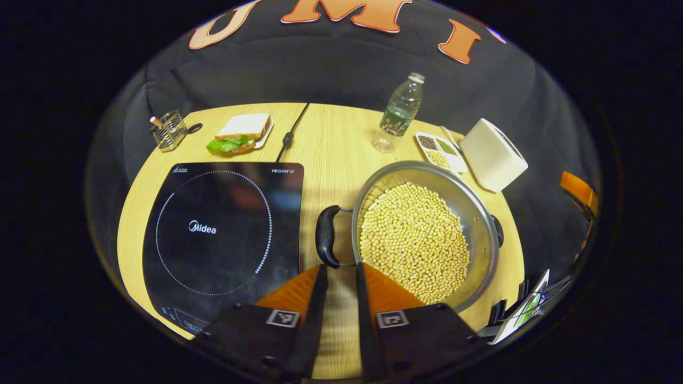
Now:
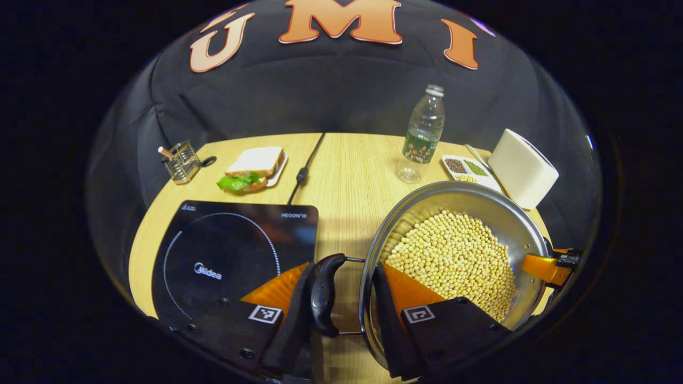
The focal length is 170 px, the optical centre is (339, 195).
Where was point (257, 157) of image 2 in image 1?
[246, 122]
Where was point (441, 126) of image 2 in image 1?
[416, 107]
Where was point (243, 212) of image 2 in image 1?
[234, 170]
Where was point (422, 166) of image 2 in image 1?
[396, 138]
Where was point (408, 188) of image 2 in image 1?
[382, 156]
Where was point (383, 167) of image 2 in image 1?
[360, 137]
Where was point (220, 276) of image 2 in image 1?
[214, 230]
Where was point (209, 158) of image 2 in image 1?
[195, 125]
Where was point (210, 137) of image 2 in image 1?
[194, 107]
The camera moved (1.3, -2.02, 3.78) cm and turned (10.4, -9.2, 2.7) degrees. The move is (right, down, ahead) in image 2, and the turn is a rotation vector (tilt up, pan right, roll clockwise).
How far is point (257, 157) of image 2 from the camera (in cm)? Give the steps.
Match in image 1: (246, 122)
Lens distortion: too large to triangulate
Depth by eye ≈ 31.8 cm
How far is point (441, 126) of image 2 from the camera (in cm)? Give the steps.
Match in image 1: (416, 107)
Lens distortion: too large to triangulate
Depth by eye ≈ 21.7 cm
